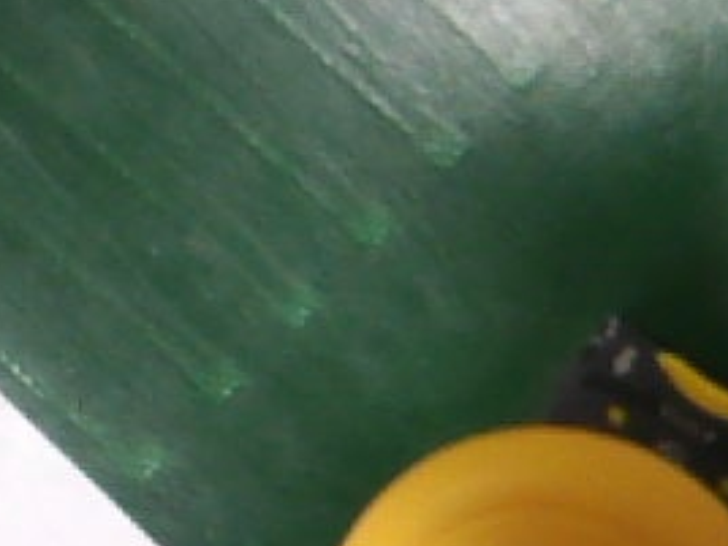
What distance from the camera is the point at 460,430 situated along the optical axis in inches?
7.02

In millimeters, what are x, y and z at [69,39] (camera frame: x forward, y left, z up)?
(182, 38, 30)

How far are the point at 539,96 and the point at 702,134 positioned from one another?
0.070ft

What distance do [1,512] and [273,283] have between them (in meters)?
0.119

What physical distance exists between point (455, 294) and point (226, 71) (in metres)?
0.041

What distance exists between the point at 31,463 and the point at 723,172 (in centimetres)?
16.0

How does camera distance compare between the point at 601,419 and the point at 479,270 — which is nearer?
the point at 601,419

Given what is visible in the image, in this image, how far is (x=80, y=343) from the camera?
188 mm

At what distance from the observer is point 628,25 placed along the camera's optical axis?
16.7cm

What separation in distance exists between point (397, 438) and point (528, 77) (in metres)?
0.051

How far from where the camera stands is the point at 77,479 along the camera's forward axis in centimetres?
26.9

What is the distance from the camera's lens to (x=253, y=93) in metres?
0.178

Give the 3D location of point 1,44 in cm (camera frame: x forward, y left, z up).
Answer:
(18.5, 4.7, 2.9)

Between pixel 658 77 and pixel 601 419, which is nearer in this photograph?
pixel 601 419

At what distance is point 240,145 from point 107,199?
2.0 centimetres

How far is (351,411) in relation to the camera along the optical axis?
0.594 ft

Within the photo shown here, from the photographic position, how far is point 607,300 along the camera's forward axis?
172 mm

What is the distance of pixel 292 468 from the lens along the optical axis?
0.604 feet

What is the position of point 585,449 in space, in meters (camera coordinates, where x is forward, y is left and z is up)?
(0.102, -0.017, -0.014)

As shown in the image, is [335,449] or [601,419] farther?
[335,449]

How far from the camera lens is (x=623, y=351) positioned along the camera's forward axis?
14.0 cm
